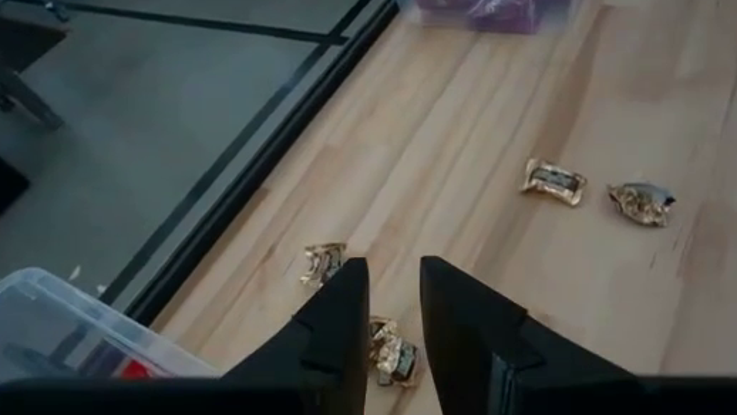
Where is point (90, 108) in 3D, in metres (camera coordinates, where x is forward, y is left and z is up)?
(2.412, 1.518, 0.539)

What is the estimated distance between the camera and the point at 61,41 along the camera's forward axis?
300.7cm

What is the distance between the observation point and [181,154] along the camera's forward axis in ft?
6.537

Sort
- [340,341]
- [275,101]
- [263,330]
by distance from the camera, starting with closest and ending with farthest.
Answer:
[340,341] → [263,330] → [275,101]

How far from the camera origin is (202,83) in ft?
7.529

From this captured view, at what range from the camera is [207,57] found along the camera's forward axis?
2.430 meters

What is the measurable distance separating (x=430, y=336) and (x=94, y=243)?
2.036 m

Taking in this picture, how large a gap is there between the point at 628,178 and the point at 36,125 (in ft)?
9.679

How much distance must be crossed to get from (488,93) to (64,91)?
2900mm

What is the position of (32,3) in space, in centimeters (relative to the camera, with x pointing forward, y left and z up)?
(357.2, 276.1, 167.5)

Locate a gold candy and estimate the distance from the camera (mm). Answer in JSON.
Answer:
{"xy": [389, 356], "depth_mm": 341}

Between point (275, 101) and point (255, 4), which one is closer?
point (275, 101)

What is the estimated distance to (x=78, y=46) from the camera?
2.919 meters

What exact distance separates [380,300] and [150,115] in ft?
7.270

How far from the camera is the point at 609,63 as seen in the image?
1.592ft

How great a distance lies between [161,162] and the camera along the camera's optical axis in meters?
1.992

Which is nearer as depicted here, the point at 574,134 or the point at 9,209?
the point at 574,134

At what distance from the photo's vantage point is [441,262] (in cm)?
10.3
